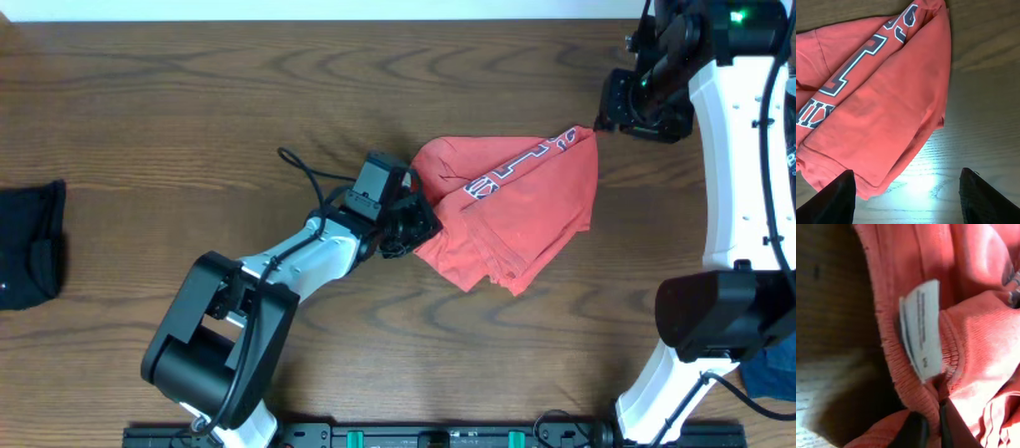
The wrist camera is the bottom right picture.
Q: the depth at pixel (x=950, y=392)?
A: Approximately 9.0 cm.
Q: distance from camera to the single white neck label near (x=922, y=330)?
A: Approximately 8.1 cm.
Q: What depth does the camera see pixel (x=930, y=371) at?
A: Approximately 8.4 cm.
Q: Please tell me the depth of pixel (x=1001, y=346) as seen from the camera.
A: Approximately 9.6 cm.
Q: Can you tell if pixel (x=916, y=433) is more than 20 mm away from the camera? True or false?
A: True.
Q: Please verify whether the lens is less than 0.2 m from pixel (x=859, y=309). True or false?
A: True.
